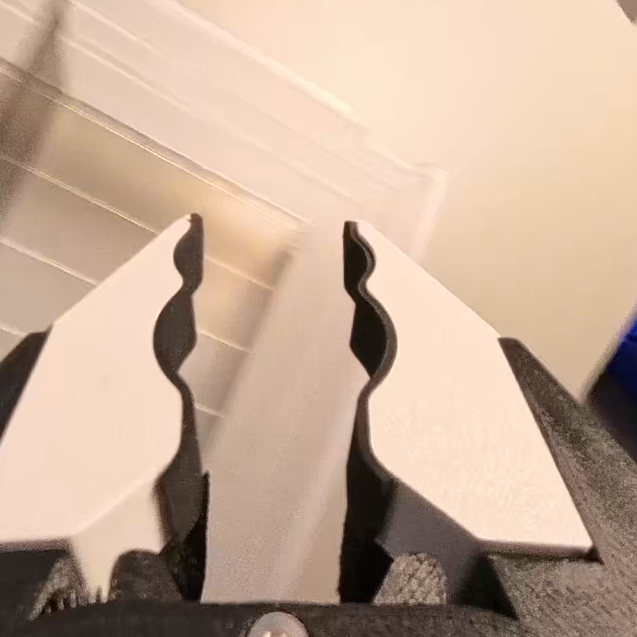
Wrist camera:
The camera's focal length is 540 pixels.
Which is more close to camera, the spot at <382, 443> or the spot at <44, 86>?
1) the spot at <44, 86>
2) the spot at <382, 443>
2
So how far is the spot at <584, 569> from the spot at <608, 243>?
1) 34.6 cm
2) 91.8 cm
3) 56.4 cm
1
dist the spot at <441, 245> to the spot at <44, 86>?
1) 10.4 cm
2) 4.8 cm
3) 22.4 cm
3
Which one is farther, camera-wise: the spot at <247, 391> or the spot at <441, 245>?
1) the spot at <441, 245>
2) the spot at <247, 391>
1
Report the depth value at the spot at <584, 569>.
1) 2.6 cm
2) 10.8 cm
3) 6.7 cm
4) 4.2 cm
3
